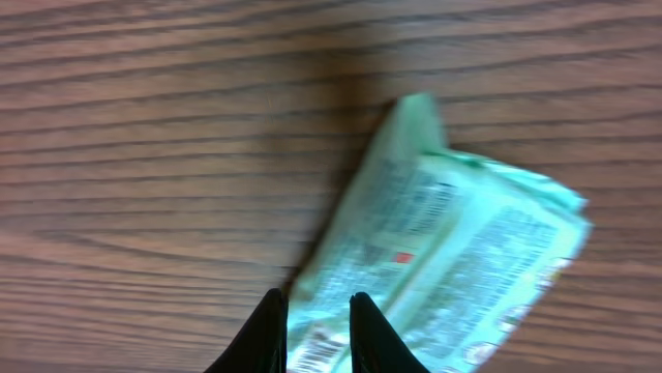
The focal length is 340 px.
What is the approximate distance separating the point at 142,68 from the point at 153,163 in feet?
0.111

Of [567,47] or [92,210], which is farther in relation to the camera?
[92,210]

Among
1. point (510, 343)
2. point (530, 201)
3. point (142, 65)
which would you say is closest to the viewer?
point (530, 201)

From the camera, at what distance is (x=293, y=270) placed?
5.52 inches

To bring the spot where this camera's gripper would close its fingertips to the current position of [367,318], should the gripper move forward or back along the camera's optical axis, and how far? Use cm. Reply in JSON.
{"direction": "back", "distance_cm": 2.0}

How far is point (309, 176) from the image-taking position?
0.414ft

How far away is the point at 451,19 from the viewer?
10.7cm

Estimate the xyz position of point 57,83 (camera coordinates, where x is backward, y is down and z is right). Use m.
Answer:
(-0.118, -0.036, -0.096)

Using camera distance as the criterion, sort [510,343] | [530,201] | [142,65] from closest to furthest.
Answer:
1. [530,201]
2. [142,65]
3. [510,343]

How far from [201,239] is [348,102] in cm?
8.1

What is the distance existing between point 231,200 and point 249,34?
0.198 ft

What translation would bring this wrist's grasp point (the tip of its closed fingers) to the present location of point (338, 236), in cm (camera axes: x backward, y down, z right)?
(-1.6, -1.8, 0.4)

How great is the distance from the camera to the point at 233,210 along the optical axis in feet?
0.433

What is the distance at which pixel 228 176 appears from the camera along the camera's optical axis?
12.7 centimetres

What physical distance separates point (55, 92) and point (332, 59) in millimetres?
100

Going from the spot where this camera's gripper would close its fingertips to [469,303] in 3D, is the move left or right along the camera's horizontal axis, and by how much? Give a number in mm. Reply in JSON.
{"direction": "right", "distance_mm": 45}

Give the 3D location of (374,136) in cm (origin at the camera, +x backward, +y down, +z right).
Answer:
(-12.0, -1.7, 1.7)

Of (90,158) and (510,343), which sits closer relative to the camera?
(90,158)

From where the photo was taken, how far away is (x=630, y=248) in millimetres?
131

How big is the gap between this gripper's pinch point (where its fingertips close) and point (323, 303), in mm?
26

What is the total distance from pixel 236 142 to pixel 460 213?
0.080 metres

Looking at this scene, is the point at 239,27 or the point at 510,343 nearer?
the point at 239,27

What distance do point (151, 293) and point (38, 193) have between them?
2.37 inches

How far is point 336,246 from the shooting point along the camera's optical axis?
111 mm

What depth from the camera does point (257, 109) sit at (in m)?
0.119

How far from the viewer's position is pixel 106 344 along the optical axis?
0.159 m

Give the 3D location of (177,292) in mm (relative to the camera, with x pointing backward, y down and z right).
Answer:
(-147, 47, -66)
